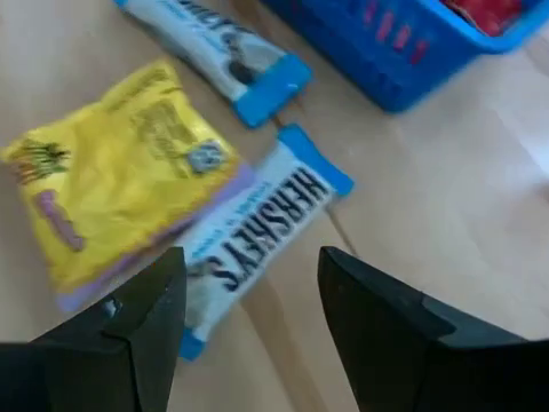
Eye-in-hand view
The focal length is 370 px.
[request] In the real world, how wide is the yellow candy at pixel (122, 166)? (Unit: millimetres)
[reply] 67 millimetres.
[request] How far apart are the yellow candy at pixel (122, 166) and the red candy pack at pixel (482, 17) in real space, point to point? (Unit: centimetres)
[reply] 16.2 centimetres.
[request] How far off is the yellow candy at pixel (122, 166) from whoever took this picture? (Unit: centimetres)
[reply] 12.4 centimetres.
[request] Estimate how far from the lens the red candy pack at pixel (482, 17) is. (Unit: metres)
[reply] 0.158 metres.
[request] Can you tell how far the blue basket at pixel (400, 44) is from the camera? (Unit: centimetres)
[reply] 12.0 centimetres.
